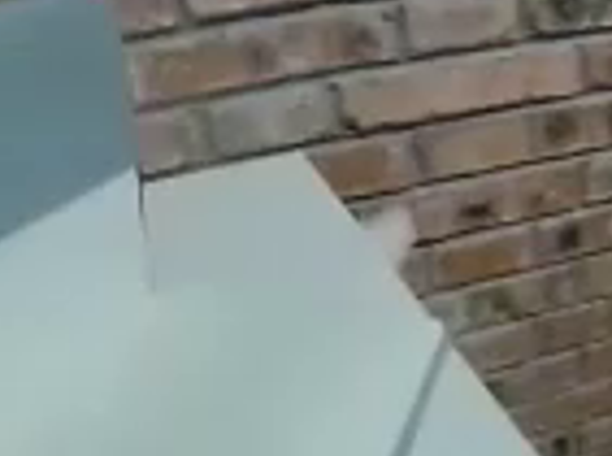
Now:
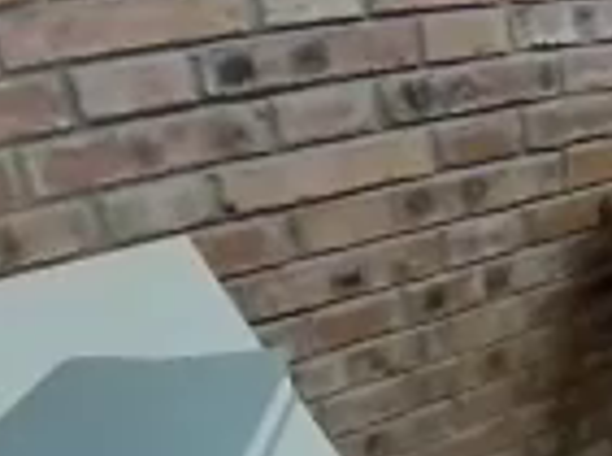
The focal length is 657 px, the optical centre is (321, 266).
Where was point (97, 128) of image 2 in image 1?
[205, 27]
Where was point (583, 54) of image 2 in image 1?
out of view
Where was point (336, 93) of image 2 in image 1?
out of view
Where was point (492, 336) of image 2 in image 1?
out of view
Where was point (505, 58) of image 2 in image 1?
out of view
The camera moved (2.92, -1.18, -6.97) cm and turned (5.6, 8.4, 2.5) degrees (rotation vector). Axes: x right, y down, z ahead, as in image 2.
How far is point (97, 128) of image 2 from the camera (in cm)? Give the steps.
In image 1: (205, 27)
Lens distortion: too large to triangulate
Estimated depth ≈ 59.9 cm
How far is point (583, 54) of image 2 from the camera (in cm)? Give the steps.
In image 1: out of view, so can't triangulate
Estimated depth ≈ 77.4 cm
